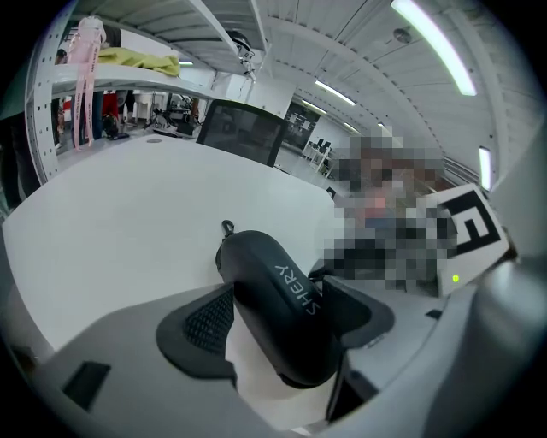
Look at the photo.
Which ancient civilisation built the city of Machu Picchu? Machu Picchu was built by the Inca civilisation.
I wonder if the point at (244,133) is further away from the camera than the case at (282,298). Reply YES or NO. YES
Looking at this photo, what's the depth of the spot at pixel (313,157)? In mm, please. ~5205 millimeters
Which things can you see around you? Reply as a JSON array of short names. ["white table", "black case", "gripper fingers", "monitor", "shelf rack", "ceiling lights", "black and white marker"]
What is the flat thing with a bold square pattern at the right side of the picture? A black and white marker
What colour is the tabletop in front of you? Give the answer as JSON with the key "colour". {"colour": "white"}
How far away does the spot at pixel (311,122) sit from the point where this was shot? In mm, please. ~4553 millimeters
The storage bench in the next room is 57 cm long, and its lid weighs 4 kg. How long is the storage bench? 57 cm
